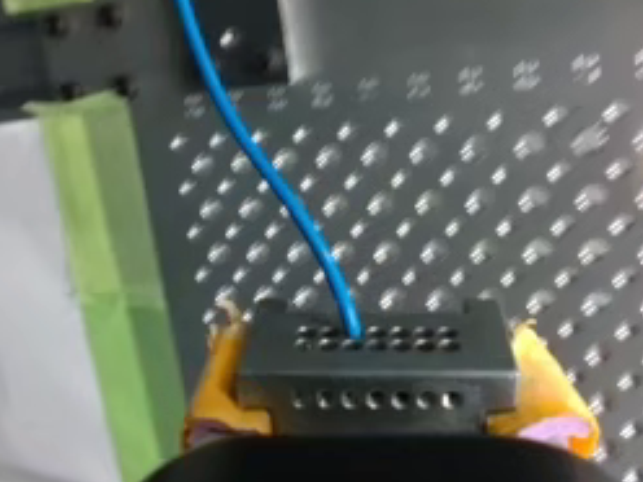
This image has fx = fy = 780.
Say the depth of the spot at pixel (x=247, y=71).
31.1 cm

Which is at less depth: the spot at pixel (x=545, y=40) or the spot at pixel (x=97, y=89)?
the spot at pixel (x=545, y=40)

which of the spot at pixel (x=530, y=309) and the spot at pixel (x=491, y=330) does the camera see from farther away
the spot at pixel (x=530, y=309)

How far into the scene is the spot at pixel (x=361, y=159), counting from the camera?
30.5 cm

